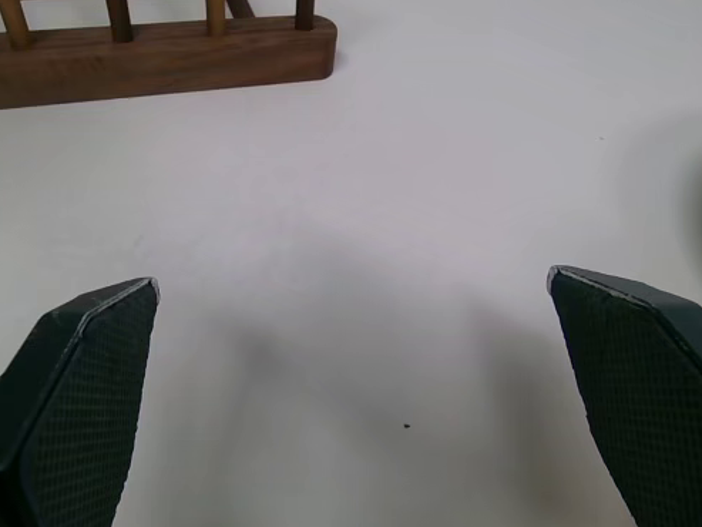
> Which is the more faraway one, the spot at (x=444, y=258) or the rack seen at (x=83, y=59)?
rack seen at (x=83, y=59)
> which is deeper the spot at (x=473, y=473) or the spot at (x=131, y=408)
spot at (x=473, y=473)
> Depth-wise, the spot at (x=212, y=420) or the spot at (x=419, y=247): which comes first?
spot at (x=212, y=420)
